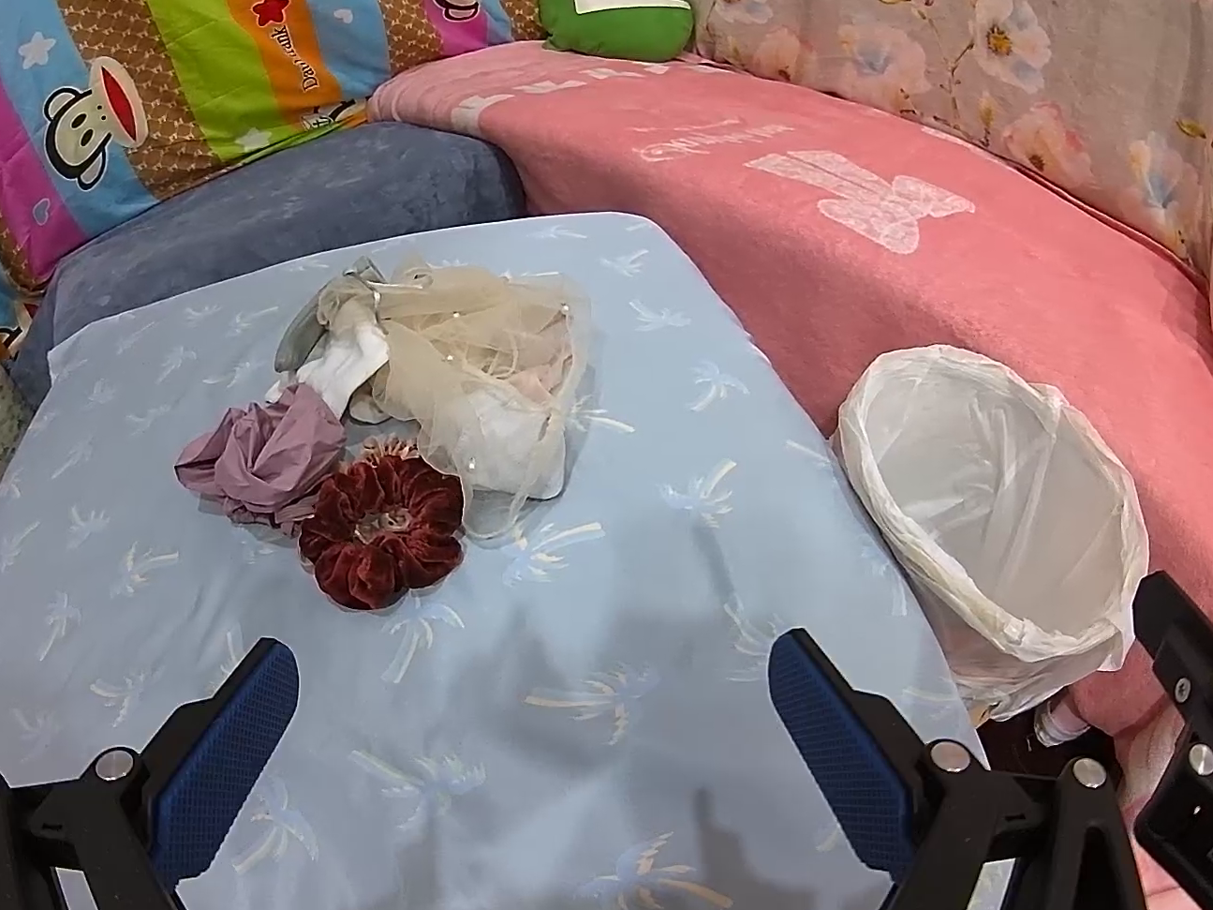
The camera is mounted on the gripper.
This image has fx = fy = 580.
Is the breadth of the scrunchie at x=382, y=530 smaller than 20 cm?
yes
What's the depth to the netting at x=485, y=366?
30.3 cm
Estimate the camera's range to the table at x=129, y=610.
27.3 cm
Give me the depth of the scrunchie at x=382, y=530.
28.7 cm
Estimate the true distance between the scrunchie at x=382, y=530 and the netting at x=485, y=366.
10.2 cm
